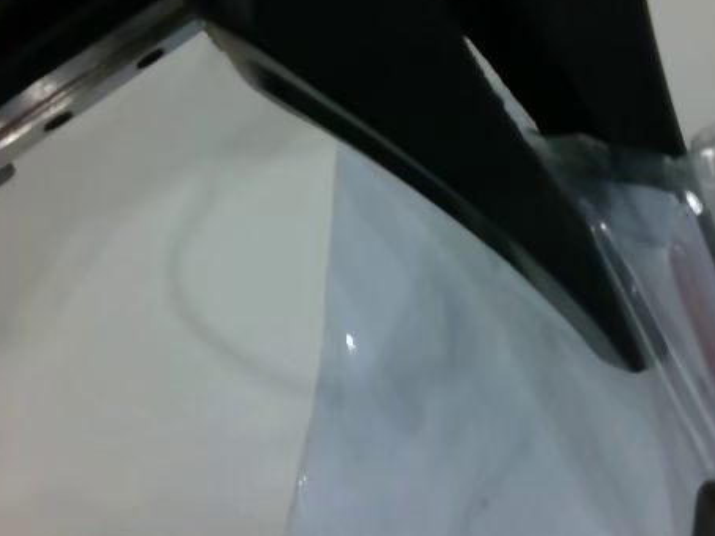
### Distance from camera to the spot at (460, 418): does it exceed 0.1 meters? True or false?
true

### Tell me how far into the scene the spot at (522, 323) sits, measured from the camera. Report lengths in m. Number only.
0.294

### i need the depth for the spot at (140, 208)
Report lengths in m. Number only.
0.370

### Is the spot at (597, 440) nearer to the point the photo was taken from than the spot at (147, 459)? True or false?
true

